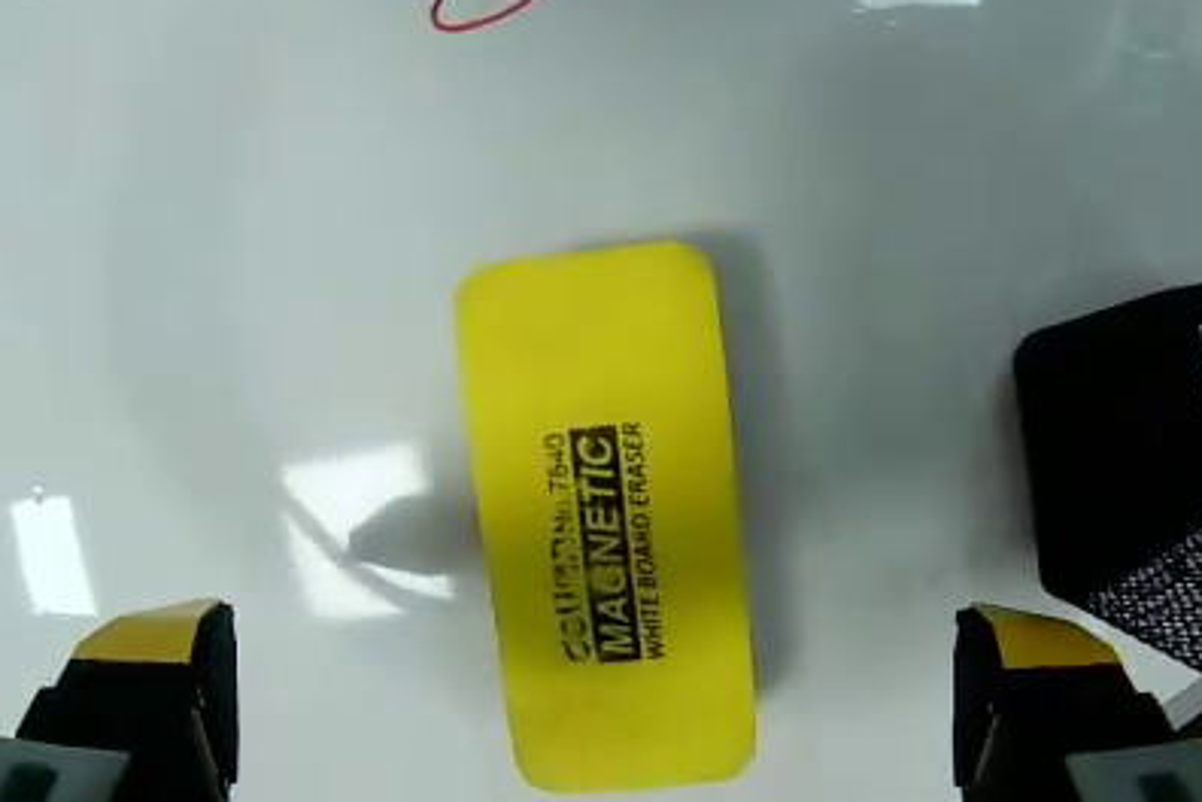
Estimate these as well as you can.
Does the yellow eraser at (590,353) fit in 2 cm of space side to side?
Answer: no
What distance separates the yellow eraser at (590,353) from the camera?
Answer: The camera is 0.116 m from the yellow eraser at (590,353).
